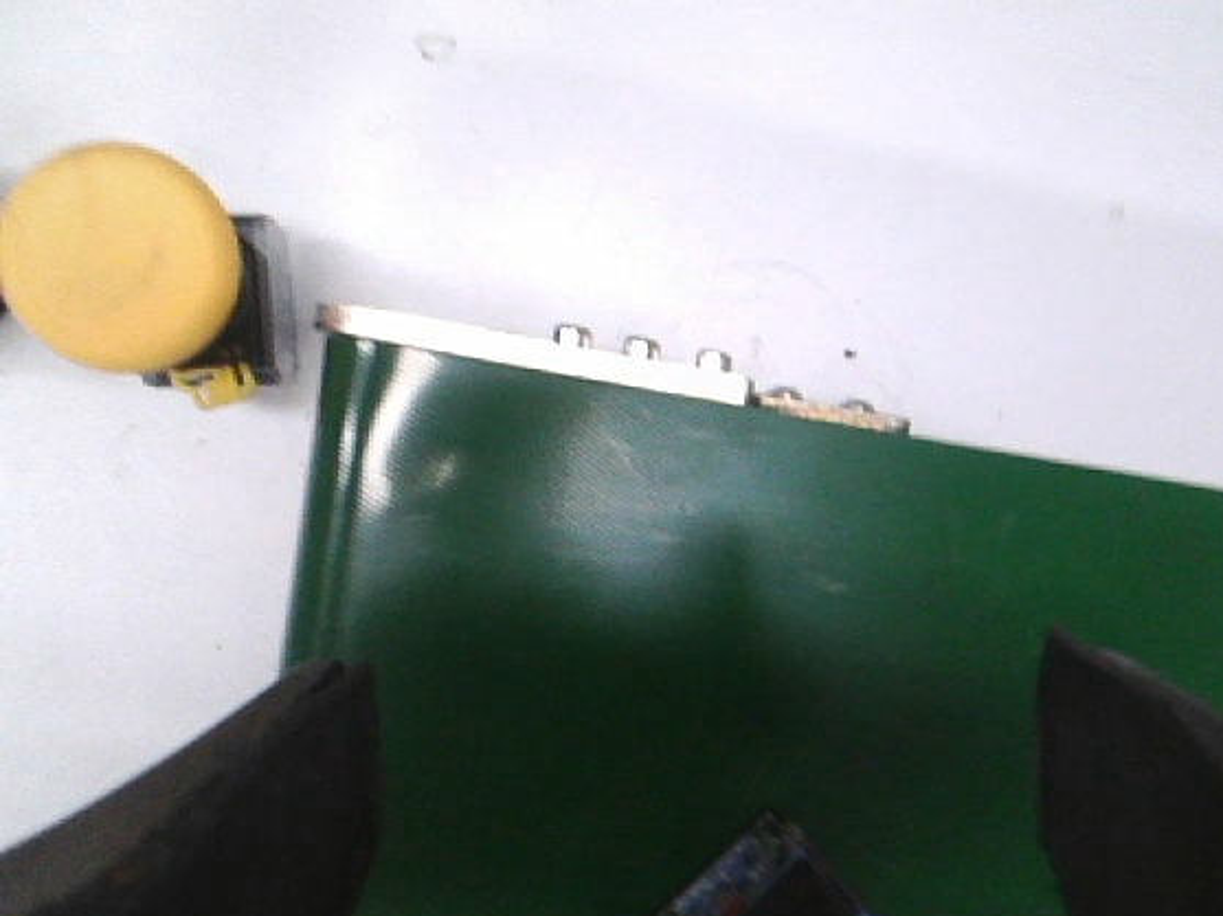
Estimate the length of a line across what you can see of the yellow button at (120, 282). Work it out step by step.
Physical size: about 3.8 cm
Edges: (120, 143), (120, 370)
Size in pixels = 370 - 143 = 227 px
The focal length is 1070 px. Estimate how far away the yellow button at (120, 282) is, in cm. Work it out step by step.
Distance = focal length * physical size / size in pixels = 1070 * 3.8 / 227 = 17.9 cm
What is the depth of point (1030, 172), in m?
0.290
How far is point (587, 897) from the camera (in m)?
0.205
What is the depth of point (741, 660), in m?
0.209
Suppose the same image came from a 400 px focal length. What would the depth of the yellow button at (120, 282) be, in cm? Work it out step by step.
Distance = focal length * physical size / size in pixels = 400 * 3.8 / 227 = 6.7 cm
